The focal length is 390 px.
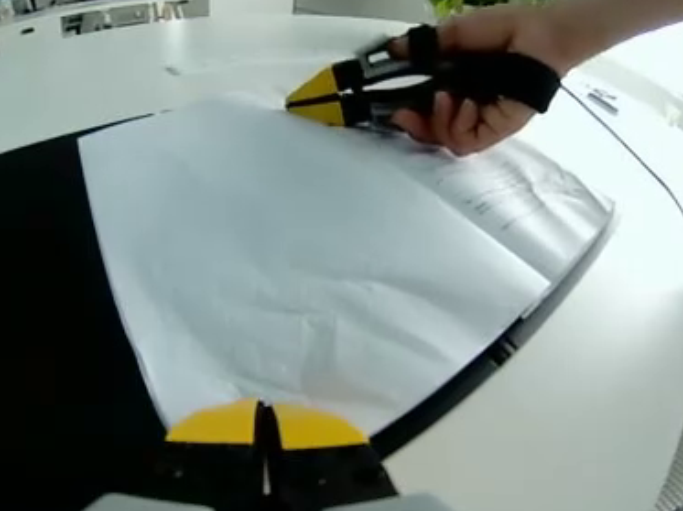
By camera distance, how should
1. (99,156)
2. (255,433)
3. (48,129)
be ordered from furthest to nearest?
(48,129), (99,156), (255,433)

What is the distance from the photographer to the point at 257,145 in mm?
257

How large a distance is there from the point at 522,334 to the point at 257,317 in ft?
0.411

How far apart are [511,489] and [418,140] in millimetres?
239

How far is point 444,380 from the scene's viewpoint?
0.141 meters

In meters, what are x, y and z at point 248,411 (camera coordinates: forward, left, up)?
(0.100, 0.024, -0.044)

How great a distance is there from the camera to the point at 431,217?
0.707ft

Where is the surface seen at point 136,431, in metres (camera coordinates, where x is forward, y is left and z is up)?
(0.107, 0.065, -0.061)

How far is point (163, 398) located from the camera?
117mm

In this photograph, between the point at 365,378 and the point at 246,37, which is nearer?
the point at 365,378

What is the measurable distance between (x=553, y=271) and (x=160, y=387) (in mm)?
201

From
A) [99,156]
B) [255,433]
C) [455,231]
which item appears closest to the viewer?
[255,433]

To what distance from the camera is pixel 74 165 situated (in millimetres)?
220

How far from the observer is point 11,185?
19.2 centimetres

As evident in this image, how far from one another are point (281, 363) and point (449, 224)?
12.5cm

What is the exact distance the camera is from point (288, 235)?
19.0cm

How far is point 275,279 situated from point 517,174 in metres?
0.216

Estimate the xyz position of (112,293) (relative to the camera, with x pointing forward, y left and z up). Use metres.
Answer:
(0.148, 0.099, -0.019)

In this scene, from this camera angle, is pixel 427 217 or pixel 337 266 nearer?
pixel 337 266

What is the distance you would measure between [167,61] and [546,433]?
572 millimetres

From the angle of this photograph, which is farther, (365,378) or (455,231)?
(455,231)

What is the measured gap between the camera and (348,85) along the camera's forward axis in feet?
0.894

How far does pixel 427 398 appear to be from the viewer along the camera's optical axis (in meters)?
0.138
